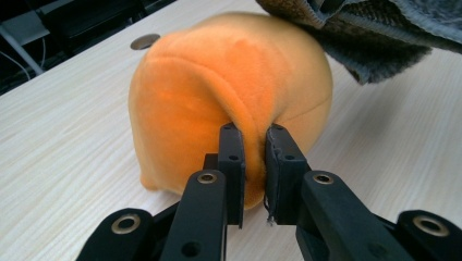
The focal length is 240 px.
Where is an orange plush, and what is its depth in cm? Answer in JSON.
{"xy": [236, 70], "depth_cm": 9.5}
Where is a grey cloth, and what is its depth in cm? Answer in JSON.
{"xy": [364, 40], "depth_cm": 14.7}
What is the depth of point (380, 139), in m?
0.190
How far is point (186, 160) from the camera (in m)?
0.101
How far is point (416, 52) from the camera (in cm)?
14.1
